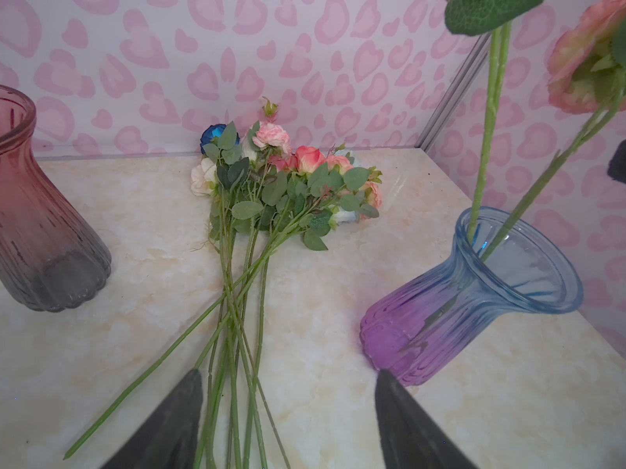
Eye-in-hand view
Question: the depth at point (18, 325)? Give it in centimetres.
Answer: 27.1

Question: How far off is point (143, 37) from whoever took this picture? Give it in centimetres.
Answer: 39.5

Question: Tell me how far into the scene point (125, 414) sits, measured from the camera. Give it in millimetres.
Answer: 258

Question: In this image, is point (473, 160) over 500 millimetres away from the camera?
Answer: Yes

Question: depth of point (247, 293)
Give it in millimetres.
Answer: 382

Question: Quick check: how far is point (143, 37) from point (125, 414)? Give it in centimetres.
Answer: 49.9

